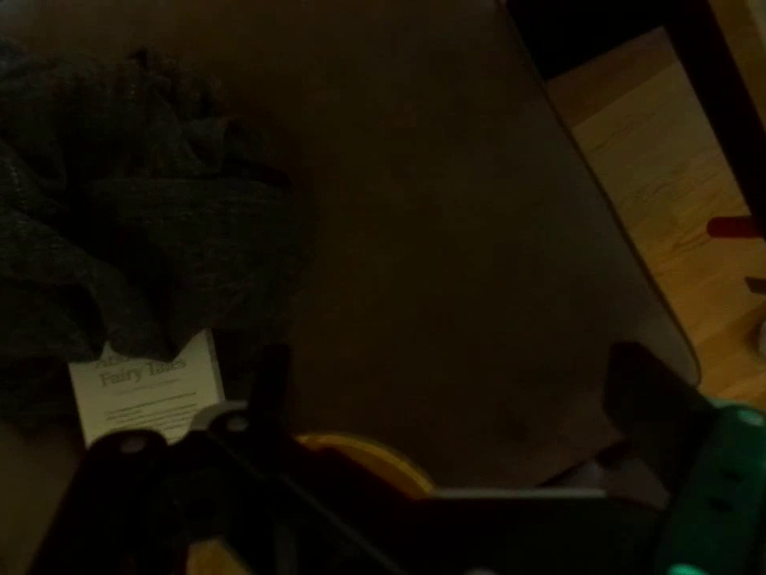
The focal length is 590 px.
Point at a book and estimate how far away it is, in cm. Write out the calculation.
Position in the image: (152, 393)
Edges: (76, 403), (222, 382)
Size in the image = √((222 - 76)² + (403 - 382)²) = 148 px
Actual size ≈ 13.6 cm
Depth = focal length × actual size / size in the image = 590 × 13.6 / 148 = 54.2 cm
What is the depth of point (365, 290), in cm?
64.4
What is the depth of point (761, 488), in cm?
8.9
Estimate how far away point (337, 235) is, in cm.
64.5
